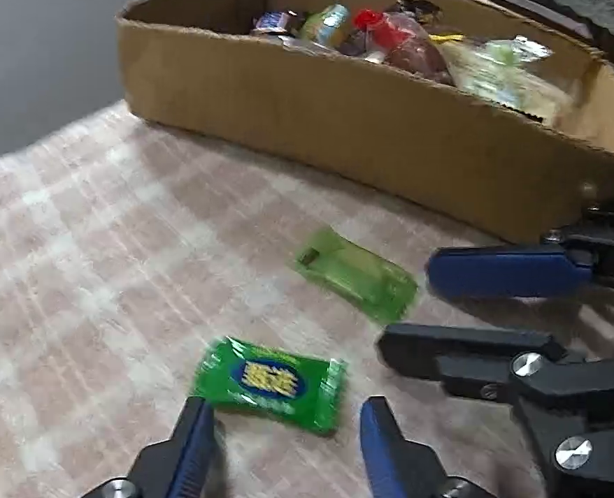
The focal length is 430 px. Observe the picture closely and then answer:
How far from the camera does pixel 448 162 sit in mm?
159

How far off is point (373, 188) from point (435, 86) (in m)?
0.069

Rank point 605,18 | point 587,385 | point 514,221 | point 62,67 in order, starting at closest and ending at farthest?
point 587,385, point 514,221, point 62,67, point 605,18

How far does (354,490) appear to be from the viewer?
0.366 ft

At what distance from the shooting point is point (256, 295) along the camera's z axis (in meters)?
0.155

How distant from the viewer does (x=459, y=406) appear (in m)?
0.131

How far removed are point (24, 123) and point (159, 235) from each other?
53.3 cm

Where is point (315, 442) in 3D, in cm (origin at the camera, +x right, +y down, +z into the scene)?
(0.3, 5.8, 12.1)

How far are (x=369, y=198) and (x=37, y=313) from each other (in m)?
0.149

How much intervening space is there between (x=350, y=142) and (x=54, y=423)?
0.507ft

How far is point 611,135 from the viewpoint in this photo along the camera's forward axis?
0.608ft

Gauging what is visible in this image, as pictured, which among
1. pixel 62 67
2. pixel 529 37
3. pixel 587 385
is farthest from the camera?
pixel 62 67

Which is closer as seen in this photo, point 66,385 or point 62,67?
point 66,385

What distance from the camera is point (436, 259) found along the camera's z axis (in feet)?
0.496

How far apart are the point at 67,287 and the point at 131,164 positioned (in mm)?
76

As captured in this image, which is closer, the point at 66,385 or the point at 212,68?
the point at 66,385

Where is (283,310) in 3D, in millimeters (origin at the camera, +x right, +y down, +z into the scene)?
(-8, 22, 152)

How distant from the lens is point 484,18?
0.247 metres

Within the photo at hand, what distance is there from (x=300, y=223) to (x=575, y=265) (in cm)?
10.8

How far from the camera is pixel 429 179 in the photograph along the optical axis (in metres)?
0.171

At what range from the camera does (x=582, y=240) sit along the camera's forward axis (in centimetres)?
12.1

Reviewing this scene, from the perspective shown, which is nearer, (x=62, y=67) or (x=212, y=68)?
(x=212, y=68)

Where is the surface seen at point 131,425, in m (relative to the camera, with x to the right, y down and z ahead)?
(-0.056, 0.055, 0.120)
